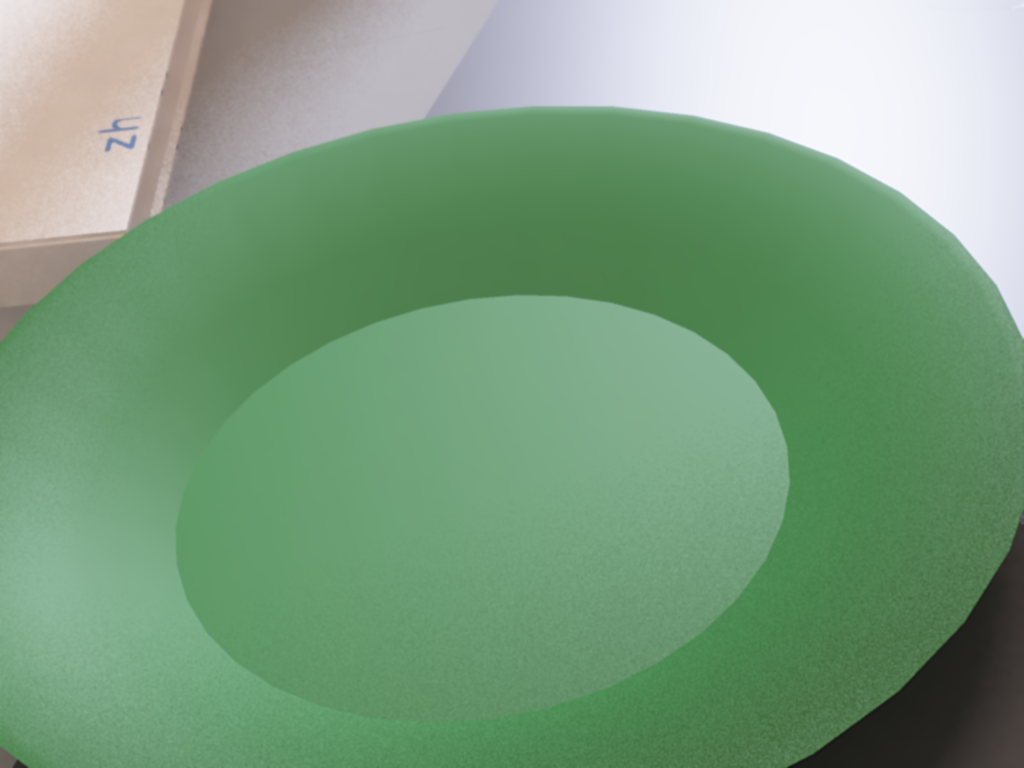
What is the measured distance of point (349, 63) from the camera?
49.5cm

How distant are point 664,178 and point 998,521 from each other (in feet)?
0.365

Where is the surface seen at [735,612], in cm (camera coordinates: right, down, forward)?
(3.4, 3.4, 34.7)

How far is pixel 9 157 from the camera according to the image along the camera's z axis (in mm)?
458

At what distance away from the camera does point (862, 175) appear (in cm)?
40.3

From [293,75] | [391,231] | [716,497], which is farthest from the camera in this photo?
[293,75]

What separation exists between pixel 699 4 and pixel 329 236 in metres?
0.113

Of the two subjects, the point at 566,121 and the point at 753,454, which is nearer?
the point at 753,454

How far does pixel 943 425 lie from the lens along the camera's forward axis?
0.358 m

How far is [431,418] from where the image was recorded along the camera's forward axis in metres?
0.393

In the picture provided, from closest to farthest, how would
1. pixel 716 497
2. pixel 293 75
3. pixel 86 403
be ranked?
1. pixel 716 497
2. pixel 86 403
3. pixel 293 75

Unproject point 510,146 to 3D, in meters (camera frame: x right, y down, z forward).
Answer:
(0.000, -0.044, 0.430)

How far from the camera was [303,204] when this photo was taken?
0.427m

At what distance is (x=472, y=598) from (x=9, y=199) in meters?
0.145

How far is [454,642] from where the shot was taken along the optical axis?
1.153 ft

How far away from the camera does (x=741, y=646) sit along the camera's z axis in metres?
0.337

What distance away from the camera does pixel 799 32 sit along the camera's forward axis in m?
0.477

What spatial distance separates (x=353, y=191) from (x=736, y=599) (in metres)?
0.122

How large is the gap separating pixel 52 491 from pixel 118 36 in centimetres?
14.3

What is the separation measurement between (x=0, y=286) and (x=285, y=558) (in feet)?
0.342

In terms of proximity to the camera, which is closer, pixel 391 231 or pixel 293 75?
pixel 391 231

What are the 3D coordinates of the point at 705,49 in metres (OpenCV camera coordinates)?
(0.040, -0.069, 0.477)
